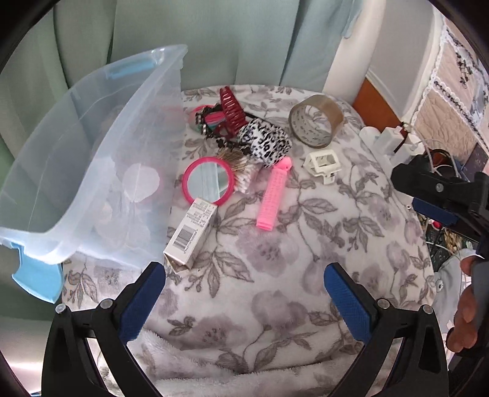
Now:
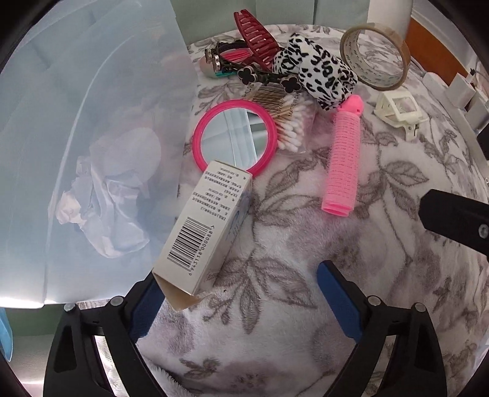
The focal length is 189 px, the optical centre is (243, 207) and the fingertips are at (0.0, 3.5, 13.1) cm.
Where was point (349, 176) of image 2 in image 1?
[273, 207]
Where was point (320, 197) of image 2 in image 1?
[256, 219]
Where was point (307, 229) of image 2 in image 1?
[248, 236]
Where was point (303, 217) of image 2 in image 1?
[245, 230]
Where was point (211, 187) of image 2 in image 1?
[196, 210]
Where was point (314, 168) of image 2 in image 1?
[255, 202]
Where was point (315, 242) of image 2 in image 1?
[252, 244]
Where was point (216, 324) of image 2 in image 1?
[193, 292]
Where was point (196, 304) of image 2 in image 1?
[181, 279]
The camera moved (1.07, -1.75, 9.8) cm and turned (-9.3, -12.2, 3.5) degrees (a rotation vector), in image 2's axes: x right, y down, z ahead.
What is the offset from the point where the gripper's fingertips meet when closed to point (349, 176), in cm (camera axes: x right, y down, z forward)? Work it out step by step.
Same point in image 1: (273, 207)
Lens distortion: too large to triangulate
Depth ≈ 11.1 cm
Right of the camera ≈ 7.2 cm
Down from the camera ≈ -2.1 cm
Offset = (right, down, depth) − fingertips = (7.2, -2.1, 11.1) − (0.0, 3.5, 13.1) = (7.2, -5.6, -2.0) cm
Between the fingers? no
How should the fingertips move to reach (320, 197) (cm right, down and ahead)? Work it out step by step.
Same point in image 1: (256, 219)
Lens distortion: too large to triangulate
Depth ≈ 12.5 cm
Right of the camera ≈ 5.4 cm
Down from the camera ≈ -0.7 cm
Offset = (right, down, depth) − fingertips = (5.4, -0.7, 12.5) − (0.0, 3.5, 13.1) = (5.4, -4.2, -0.6) cm
Between the fingers? no
